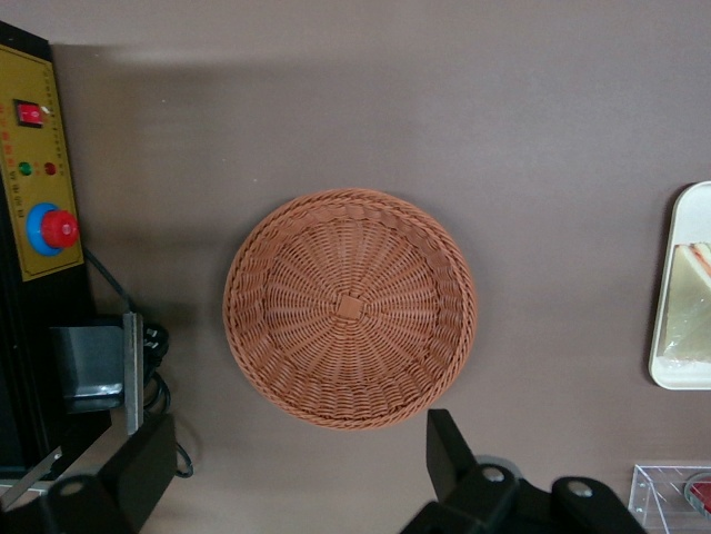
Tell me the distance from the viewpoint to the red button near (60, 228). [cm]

47.9 centimeters.

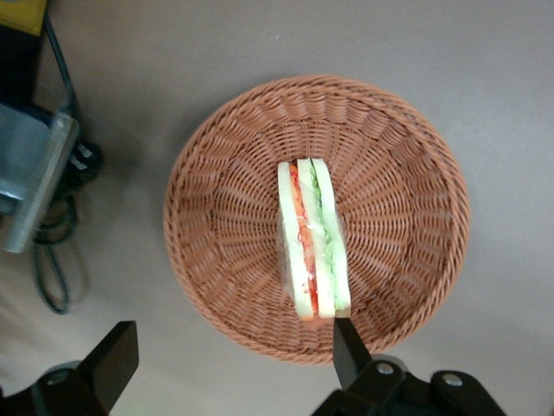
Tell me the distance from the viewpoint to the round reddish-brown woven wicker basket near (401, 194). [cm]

34.5 centimeters.

